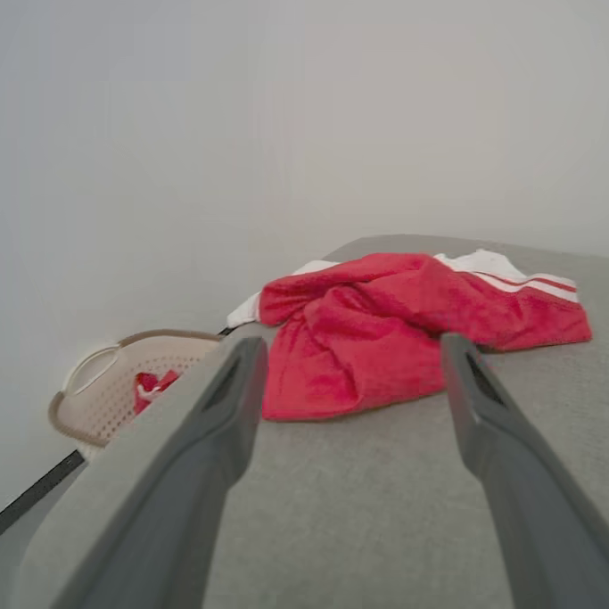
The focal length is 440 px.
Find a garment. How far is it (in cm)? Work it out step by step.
Position in the image: (371, 315)
Opposite edges: (391, 252), (426, 396)
Apparent span = √((426 − 391)² + (396 − 252)²) = 148 px
Actual span ≈ 11.1 cm
Distance from the camera = focal length × actual span / apparent span = 440 × 11.1 / 148 = 33.0 cm
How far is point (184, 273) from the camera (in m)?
0.907
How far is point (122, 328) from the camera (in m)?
0.820
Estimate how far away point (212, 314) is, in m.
1.016
